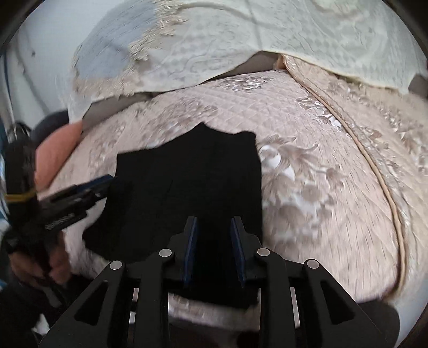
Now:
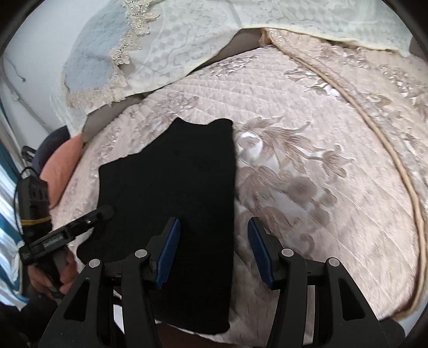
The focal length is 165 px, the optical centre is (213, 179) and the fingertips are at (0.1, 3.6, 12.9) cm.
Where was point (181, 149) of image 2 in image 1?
[208, 151]
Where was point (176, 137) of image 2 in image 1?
[202, 140]
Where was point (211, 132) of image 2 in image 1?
[237, 141]
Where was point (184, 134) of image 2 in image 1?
[210, 139]
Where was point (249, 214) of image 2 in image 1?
[271, 210]
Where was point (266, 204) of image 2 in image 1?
[286, 202]
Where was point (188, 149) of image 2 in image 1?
[215, 152]
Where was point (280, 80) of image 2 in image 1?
[293, 106]
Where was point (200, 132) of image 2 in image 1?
[226, 140]
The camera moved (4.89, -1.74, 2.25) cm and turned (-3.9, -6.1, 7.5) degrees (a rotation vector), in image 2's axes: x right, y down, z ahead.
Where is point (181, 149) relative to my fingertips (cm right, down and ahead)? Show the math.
In image 1: (208, 151)
Lens distortion: small
Without the rotation = (208, 151) rotated by (3.9, 6.1, -7.5) degrees = (221, 139)
Shift in x = 221 - 181 = 40 px
Pixels from centre = 221 - 213 = 8 px
Depth = (focal length · move right - pixels from centre · move ahead) / shift = (165 · 4.89 - 8 · 2.25) / 40 = (806.85 - 18) / 40 = 788.85 / 40 = 19.7 cm
Right of the camera = (x - centre x) · depth / focal length = (181 - 213) · 19.7 / 165 = -3.8 cm
Down from the camera = (y - centre y) · depth / focal length = (149 - 179) · 19.7 / 165 = -3.6 cm
From the fingertips = (right, down, depth) - fingertips = (-3.8, -3.6, 19.7) - (0.1, 3.6, 12.9) = (-3.9, -7.2, 6.8) cm
Would closing now pinch that exact spot? no
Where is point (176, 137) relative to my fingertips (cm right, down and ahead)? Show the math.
In image 1: (202, 140)
Lens distortion: small
Without the rotation = (202, 140) rotated by (3.9, 6.1, -7.5) degrees = (214, 129)
Shift in x = 214 - 176 = 38 px
Pixels from centre = 214 - 213 = 1 px
Depth = (focal length · move right - pixels from centre · move ahead) / shift = (165 · 4.89 - 1 · 2.25) / 38 = (806.85 - 2.25) / 38 = 804.6 / 38 = 21.2 cm
Right of the camera ≈ -4.9 cm
Down from the camera ≈ -5.7 cm
From the fingertips = (right, down, depth) - fingertips = (-4.9, -5.7, 21.2) - (0.1, 3.6, 12.9) = (-5.0, -9.3, 8.3) cm
Would closing now pinch that exact spot? no
